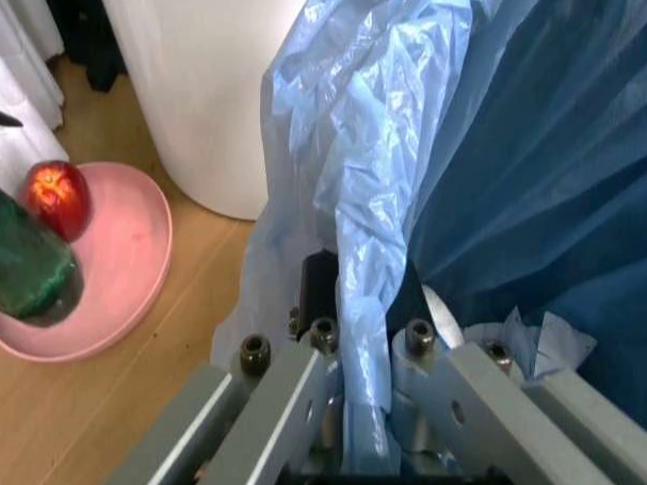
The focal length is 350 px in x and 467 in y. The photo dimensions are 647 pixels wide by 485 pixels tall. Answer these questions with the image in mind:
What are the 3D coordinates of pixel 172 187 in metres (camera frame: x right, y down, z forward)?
(-0.215, -0.059, 0.488)

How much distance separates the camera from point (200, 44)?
309 mm

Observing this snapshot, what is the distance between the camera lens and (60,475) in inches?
13.25

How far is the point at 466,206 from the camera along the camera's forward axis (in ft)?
0.74

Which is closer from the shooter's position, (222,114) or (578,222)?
(578,222)

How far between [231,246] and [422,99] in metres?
0.39

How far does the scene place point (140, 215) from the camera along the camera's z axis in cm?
44.3

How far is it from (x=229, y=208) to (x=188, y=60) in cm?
16.7

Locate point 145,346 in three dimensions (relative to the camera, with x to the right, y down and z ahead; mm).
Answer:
(-206, 91, 395)

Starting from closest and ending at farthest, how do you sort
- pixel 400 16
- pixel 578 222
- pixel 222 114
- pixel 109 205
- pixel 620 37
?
pixel 400 16, pixel 620 37, pixel 578 222, pixel 222 114, pixel 109 205

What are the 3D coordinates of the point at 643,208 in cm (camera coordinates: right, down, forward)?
(17.0, -1.4, 18.0)

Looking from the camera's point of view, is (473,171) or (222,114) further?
(222,114)

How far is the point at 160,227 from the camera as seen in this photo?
0.43m

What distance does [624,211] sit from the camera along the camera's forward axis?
7.35 inches

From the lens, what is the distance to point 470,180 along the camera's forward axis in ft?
0.70

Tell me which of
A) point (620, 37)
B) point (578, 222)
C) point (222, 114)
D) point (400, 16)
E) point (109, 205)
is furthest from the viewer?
point (109, 205)

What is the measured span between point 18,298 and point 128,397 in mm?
132

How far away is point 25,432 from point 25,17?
443 millimetres

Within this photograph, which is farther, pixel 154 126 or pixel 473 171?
pixel 154 126

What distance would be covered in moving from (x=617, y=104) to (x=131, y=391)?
0.45m

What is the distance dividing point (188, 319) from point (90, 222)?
165 millimetres

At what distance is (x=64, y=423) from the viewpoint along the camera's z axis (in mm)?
355

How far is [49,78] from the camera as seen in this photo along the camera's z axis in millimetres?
480
